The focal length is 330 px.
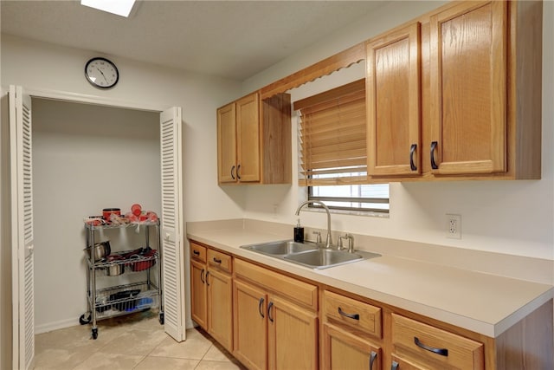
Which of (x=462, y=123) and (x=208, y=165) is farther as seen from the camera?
(x=208, y=165)

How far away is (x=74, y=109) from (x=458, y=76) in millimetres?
3247

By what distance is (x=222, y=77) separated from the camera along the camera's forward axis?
3.37 meters

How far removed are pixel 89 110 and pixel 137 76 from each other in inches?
27.6

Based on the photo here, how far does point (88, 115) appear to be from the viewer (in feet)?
10.6

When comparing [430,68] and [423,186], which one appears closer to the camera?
[430,68]

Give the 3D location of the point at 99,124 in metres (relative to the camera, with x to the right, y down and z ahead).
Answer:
(-1.77, -0.60, 3.29)

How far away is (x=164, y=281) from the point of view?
3035 millimetres

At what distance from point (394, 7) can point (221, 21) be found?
1.12 meters

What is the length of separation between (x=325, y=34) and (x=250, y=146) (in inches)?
41.0

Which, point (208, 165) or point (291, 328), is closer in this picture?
point (291, 328)

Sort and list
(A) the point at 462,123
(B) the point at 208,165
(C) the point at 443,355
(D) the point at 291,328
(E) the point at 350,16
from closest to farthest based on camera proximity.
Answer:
(C) the point at 443,355
(A) the point at 462,123
(D) the point at 291,328
(E) the point at 350,16
(B) the point at 208,165

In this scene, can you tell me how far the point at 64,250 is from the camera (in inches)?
123

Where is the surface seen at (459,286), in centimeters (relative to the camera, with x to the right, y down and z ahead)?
(77, 43, 139)

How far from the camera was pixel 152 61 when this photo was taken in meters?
2.96

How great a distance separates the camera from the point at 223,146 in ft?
10.4

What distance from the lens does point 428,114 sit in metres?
1.48

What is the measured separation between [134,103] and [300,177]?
1.55 meters

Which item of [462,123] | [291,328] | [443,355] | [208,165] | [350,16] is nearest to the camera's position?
[443,355]

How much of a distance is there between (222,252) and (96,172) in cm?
169

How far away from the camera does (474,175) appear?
4.39 feet

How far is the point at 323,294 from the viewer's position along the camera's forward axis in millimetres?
1625

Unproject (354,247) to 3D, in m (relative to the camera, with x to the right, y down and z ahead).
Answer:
(0.52, 0.42, 2.21)
